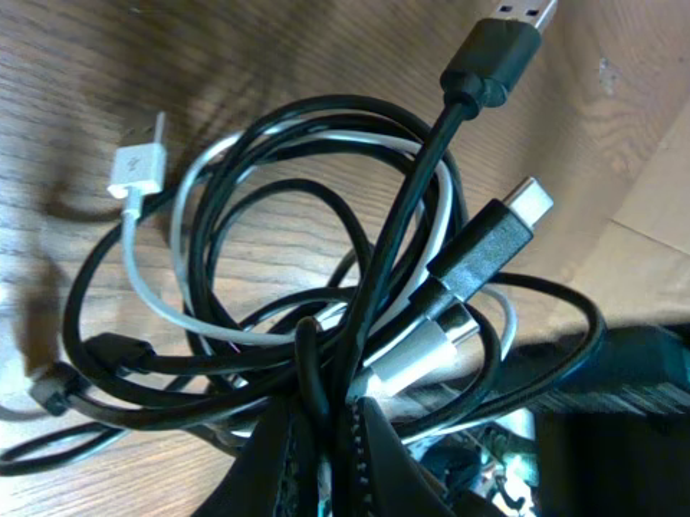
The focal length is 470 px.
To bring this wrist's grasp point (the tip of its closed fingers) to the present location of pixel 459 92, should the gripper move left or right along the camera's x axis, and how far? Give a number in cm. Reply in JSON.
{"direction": "right", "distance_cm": 2.9}

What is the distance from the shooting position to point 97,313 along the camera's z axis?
0.564 feet

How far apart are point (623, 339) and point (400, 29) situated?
160mm

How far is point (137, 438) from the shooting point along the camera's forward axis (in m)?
0.226

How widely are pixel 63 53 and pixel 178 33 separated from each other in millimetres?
35

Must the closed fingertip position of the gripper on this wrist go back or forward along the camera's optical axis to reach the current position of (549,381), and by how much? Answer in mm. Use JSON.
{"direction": "forward", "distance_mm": 36}

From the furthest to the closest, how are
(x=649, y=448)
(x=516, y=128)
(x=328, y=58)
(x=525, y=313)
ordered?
(x=525, y=313), (x=516, y=128), (x=328, y=58), (x=649, y=448)

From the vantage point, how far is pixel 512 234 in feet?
0.394

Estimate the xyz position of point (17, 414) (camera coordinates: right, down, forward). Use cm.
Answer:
(-12.3, 5.9, 16.9)

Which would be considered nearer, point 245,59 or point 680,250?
point 245,59

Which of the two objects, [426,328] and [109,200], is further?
[109,200]

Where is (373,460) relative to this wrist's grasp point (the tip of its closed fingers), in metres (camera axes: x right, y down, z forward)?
(0.009, -0.005, -0.028)

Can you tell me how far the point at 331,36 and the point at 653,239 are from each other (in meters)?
0.872

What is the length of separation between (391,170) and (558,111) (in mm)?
231

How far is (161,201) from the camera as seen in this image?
166 millimetres

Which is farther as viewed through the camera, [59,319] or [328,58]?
[328,58]

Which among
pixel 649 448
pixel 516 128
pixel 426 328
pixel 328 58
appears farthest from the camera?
pixel 516 128

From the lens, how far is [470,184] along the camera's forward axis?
0.360 metres

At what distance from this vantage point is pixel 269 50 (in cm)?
17.0

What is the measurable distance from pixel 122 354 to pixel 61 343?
1.70 inches

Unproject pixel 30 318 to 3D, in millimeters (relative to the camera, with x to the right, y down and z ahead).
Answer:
(-107, 20, 153)

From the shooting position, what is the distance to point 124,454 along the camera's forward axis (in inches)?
8.84

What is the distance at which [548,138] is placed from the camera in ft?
1.418

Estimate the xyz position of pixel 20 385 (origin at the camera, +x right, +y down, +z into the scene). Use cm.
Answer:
(-11.8, 4.6, 16.3)

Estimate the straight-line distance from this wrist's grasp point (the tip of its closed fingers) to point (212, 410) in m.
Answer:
0.030

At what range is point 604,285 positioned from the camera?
2.954 ft

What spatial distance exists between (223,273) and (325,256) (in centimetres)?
7.0
